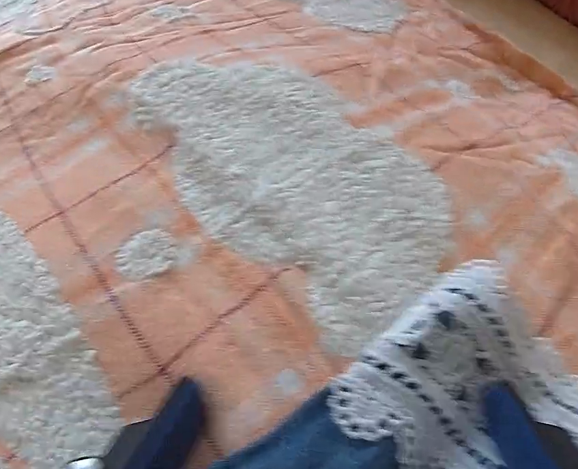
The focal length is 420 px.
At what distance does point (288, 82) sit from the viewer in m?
0.196

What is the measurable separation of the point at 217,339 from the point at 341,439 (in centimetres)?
5.0

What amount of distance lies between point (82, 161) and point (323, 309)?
4.54 inches

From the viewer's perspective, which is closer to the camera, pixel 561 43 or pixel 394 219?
pixel 394 219

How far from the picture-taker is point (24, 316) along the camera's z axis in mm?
117

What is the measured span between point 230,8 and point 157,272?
0.645 feet

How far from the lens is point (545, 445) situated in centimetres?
6.5

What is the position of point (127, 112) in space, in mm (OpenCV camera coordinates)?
(-74, -56, 177)

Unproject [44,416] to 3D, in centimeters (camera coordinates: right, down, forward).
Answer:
(-7.4, 5.0, 9.9)

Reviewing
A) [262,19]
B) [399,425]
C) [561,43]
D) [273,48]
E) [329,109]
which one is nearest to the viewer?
[399,425]

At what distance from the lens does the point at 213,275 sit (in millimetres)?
133

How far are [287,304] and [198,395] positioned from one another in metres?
0.040

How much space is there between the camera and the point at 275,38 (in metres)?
0.224

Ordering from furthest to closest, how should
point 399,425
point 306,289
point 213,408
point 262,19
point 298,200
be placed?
point 262,19
point 298,200
point 306,289
point 213,408
point 399,425

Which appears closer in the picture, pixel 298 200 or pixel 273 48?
pixel 298 200

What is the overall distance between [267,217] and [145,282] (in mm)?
48

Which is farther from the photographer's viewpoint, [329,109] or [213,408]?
[329,109]

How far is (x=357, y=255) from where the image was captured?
0.140 metres

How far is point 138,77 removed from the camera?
0.193 metres

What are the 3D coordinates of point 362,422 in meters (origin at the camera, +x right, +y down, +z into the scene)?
(0.016, 0.043, 0.088)

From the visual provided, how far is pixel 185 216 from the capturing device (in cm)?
14.6

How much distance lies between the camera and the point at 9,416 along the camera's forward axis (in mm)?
97

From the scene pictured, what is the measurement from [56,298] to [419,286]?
121 millimetres
